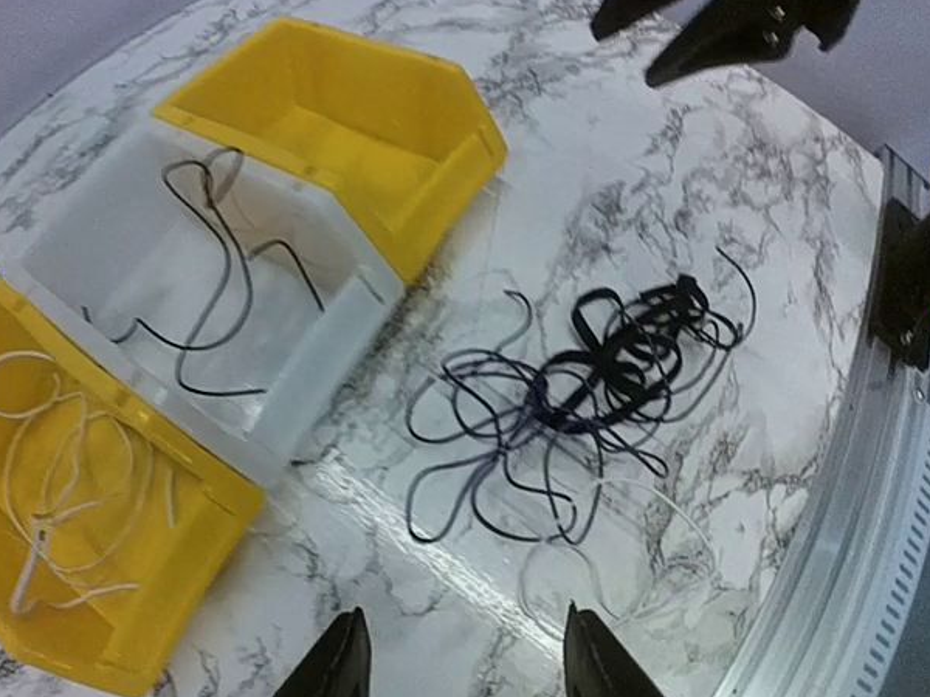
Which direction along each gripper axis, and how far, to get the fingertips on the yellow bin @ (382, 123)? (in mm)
56 left, then 100 up, then 301 forward
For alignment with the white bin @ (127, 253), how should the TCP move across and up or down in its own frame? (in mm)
205 left, then 37 up
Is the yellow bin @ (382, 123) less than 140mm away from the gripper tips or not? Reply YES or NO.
NO
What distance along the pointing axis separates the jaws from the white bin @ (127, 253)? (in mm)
210
